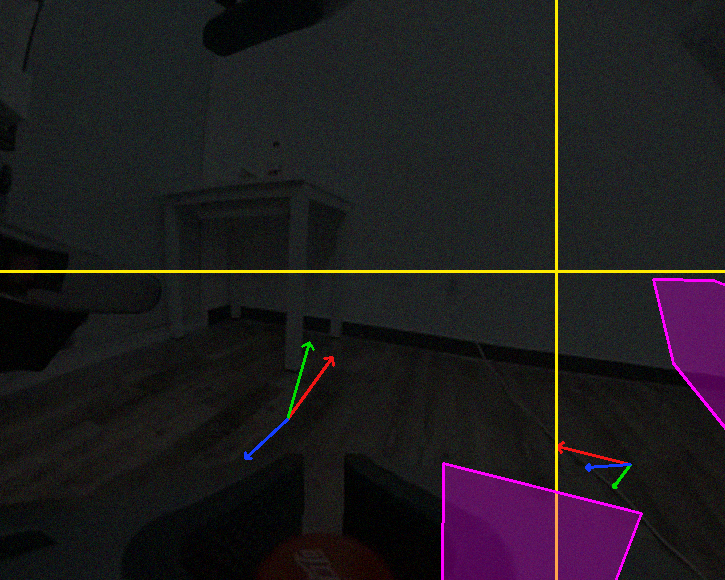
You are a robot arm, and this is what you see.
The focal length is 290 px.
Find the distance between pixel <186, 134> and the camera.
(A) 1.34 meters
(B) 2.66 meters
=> A
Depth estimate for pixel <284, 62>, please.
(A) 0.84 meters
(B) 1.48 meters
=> B
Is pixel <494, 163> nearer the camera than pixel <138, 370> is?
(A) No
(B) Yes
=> A
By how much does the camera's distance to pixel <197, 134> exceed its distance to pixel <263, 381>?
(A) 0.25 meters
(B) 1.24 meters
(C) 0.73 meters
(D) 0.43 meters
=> D
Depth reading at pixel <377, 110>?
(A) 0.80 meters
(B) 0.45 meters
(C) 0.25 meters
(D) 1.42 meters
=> D
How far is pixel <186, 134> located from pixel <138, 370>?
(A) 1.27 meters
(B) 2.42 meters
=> A
